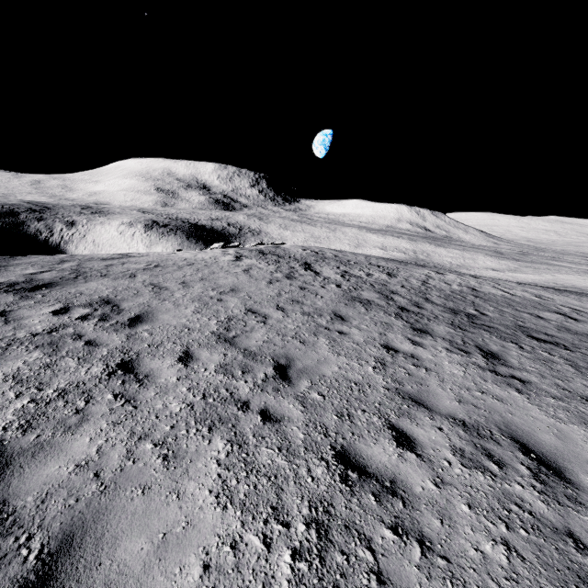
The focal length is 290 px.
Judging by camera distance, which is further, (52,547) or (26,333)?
(26,333)

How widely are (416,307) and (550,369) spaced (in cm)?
478

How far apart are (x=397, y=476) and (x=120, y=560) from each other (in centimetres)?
296

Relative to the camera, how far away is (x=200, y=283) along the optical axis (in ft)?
37.4

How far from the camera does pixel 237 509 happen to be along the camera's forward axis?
2.98 meters

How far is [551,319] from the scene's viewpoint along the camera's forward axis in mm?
12203

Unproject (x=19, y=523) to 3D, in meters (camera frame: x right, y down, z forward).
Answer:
(-2.48, 2.08, 2.66)

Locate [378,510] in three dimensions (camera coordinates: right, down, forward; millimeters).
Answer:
(899, 2313, 3143)

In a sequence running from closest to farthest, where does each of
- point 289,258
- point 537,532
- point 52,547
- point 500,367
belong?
1. point 52,547
2. point 537,532
3. point 500,367
4. point 289,258

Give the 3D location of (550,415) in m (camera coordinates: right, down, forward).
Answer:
(4.64, 2.20, 5.31)

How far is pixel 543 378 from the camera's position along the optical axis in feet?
22.1

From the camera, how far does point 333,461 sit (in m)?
3.72

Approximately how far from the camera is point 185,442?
377 centimetres

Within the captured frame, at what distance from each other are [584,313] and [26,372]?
20359 mm

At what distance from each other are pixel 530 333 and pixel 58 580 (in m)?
12.5

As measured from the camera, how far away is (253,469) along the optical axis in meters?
3.46

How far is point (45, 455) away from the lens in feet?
11.0

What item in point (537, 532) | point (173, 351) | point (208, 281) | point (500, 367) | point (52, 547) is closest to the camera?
point (52, 547)

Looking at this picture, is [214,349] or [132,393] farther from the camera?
[214,349]

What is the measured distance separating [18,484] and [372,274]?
17085mm

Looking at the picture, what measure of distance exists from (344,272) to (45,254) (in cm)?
8423

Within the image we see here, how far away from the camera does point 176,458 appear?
351 cm

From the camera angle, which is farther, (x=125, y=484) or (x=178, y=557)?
(x=125, y=484)
